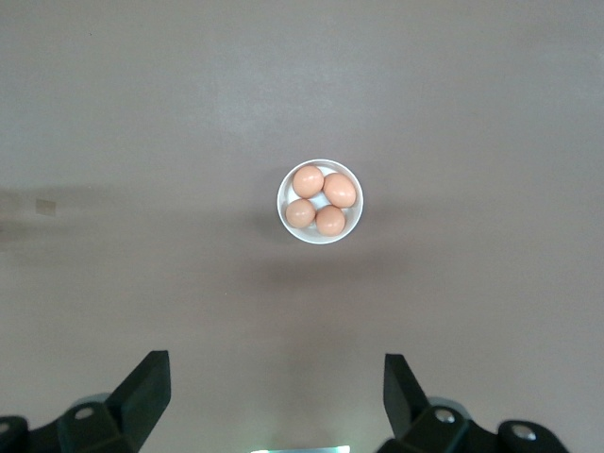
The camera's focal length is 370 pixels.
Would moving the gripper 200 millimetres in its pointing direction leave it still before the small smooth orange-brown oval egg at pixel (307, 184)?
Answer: yes
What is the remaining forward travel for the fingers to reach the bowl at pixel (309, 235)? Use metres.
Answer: around 0.363 metres
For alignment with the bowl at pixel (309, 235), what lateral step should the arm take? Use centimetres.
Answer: right by 2.1 centimetres
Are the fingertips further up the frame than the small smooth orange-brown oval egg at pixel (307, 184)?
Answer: no
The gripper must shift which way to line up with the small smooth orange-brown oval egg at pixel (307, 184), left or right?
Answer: right
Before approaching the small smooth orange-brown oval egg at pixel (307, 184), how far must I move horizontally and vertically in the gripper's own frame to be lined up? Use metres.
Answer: right by 0.018 metres / up by 0.079 metres
